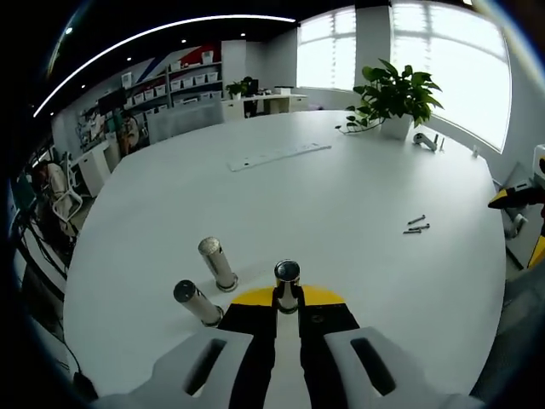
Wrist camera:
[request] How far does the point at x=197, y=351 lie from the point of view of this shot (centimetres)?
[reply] About 4 cm from the camera.
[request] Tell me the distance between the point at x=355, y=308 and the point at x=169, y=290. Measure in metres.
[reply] About 0.20 m.
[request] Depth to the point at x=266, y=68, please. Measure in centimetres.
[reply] Around 404 cm.
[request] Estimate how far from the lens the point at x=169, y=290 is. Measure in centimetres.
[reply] The point at x=169, y=290 sits about 16 cm away.
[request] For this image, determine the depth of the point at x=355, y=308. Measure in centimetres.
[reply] Roughly 15 cm from the viewpoint.
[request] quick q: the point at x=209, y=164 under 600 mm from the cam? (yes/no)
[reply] Yes.
